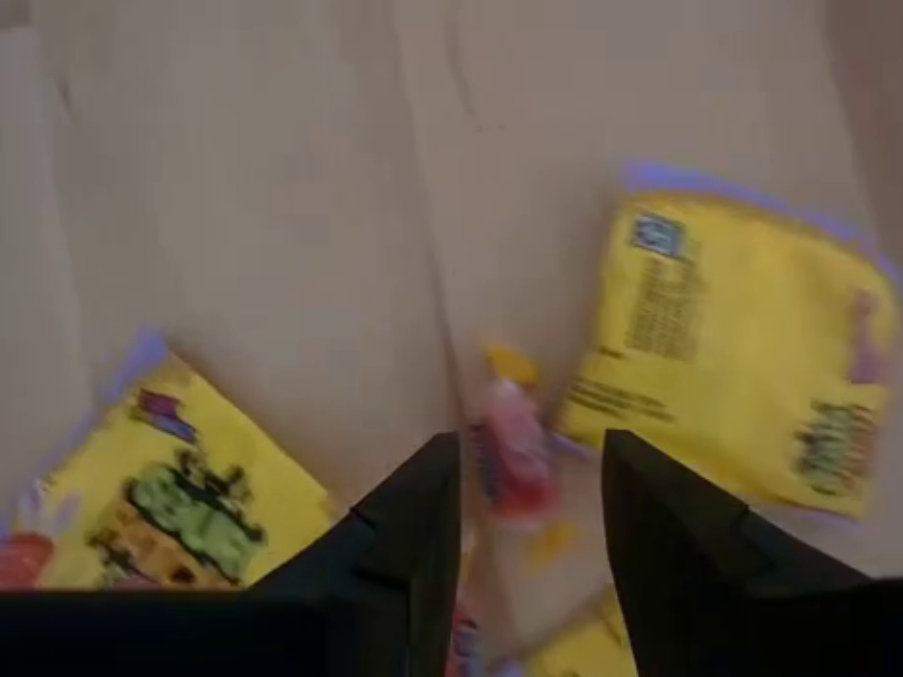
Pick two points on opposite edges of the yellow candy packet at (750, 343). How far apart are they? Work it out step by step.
Physical span ≈ 7.3 cm
Endpoints: (600, 300), (885, 382)
Apparent span = √((885 − 600)² + (382 − 300)²) = 297 px
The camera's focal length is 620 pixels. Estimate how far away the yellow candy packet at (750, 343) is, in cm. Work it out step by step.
Distance from the camera = focal length × physical span ÷ apparent span = 620 × 7.3 ÷ 297 = 15.2 cm
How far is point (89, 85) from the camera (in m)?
0.16
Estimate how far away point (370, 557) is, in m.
0.06
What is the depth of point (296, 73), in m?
0.16
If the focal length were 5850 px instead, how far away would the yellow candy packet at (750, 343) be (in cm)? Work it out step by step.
Distance from the camera = focal length × physical span ÷ apparent span = 5850 × 7.3 ÷ 297 = 143.8 cm
